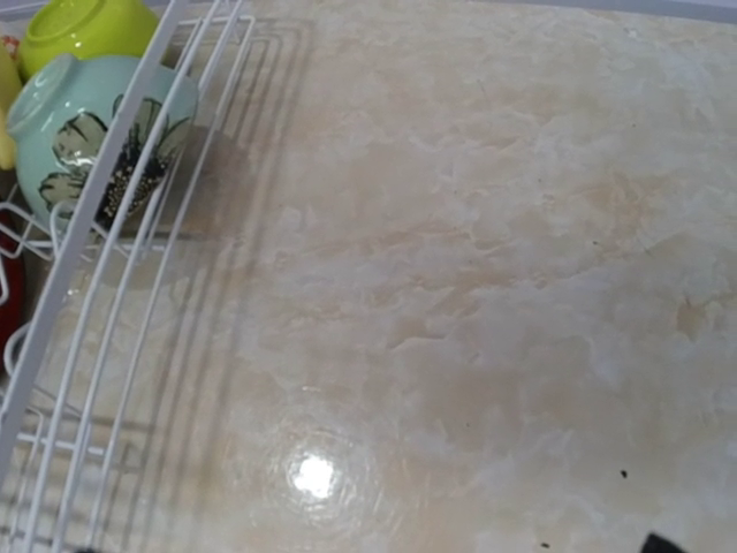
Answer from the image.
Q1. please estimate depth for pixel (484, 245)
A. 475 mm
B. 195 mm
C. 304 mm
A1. C.

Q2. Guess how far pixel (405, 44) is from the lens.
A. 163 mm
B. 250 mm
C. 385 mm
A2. C.

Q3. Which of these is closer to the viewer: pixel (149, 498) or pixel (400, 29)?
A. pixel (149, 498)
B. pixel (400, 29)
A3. A.

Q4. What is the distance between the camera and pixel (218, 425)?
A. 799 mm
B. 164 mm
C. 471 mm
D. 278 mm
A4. D.

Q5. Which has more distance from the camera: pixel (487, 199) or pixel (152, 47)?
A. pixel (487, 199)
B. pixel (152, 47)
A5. A.

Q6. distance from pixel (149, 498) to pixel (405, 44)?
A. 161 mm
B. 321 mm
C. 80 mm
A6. B.

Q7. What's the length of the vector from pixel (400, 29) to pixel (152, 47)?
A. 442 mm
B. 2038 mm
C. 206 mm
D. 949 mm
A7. C.

